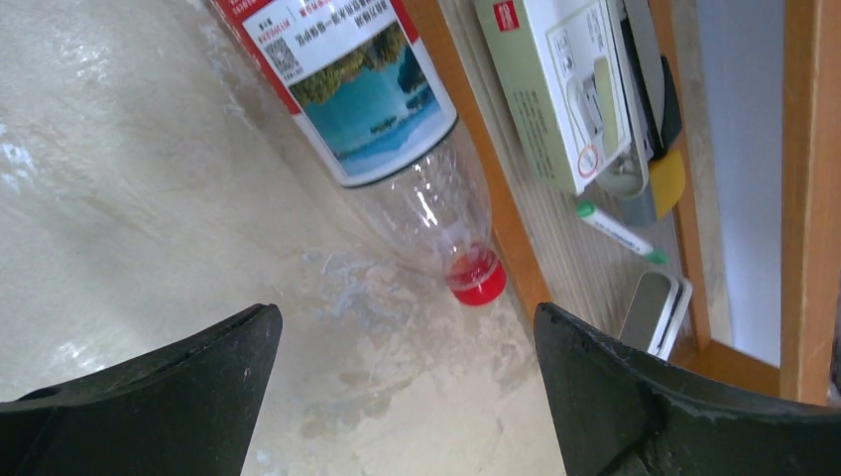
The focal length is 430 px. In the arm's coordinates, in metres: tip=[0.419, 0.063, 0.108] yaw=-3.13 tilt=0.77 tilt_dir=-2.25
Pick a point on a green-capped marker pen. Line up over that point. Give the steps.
Green-capped marker pen: pixel (600, 220)
Spot straight below the gripper: (317, 246)
Error right in the picture ≈ 0.185 m
Error up in the picture ≈ 0.000 m
Picture right, in the arm's axes = (cos(yaw), sin(yaw)) = (cos(-3.13), sin(-3.13)) = (-1.000, -0.012)
Picture up, in the arm's axes = (-sin(yaw), cos(yaw)) = (0.012, -1.000)
Move = error right × picture right + error up × picture up = 0.185 × (-1.000, -0.012) + 0.000 × (0.012, -1.000) = (-0.185, -0.002) m
Goal = tip + move = (0.419, 0.063) + (-0.185, -0.002) = (0.234, 0.061) m
Distance to move = √((-0.185)² + (-0.002)²) = 0.185 m
Lined up before moving (within 0.02 m)? 0.185 ≥ 0.02, so no
